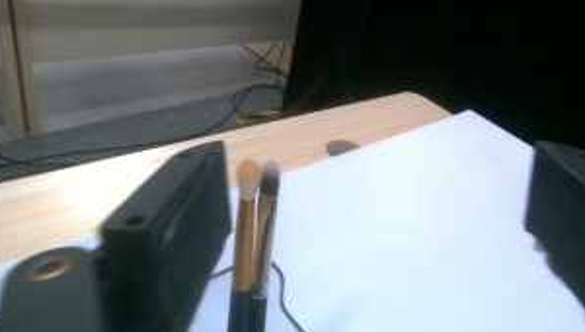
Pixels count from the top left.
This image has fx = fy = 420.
### I want to know how far point 164,14 is from the camera.
A) 1485 mm
B) 360 mm
C) 732 mm
A) 1485 mm

### I want to know how far the brushes seen at 244,245 is from the camera.
A) 299 mm
B) 163 mm
B) 163 mm

### I want to know how far point 359,26 is from the camera.
A) 841 mm
B) 1437 mm
B) 1437 mm

### I want to know how far point 106,168 is from the camera.
A) 1056 mm
B) 635 mm
C) 382 mm
D) 230 mm
C) 382 mm

### I want to know how far point 258,147 is from the camera.
A) 452 mm
B) 220 mm
A) 452 mm

### I want to know how far point 149,235 is from the camera.
A) 138 mm
B) 34 mm
C) 68 mm
C) 68 mm

